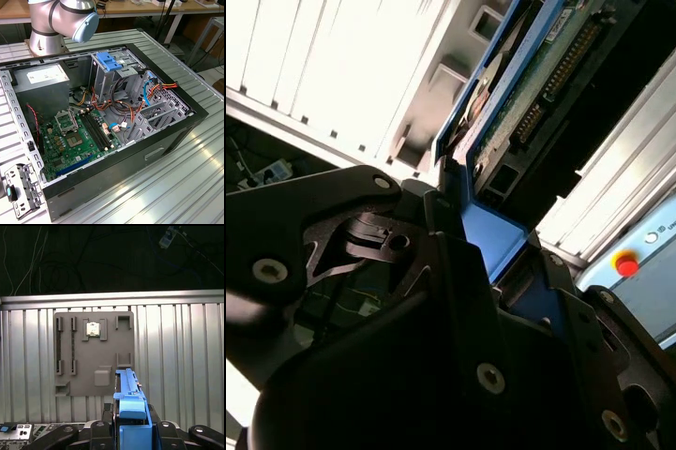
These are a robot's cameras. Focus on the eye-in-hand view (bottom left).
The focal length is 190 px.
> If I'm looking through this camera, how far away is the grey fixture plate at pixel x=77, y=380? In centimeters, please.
47.7 centimeters
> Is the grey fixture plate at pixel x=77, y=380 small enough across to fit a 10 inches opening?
Yep
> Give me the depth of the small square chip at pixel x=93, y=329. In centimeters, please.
46.8 centimeters
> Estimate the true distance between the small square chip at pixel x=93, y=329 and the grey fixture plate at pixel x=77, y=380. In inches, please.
5.5 inches
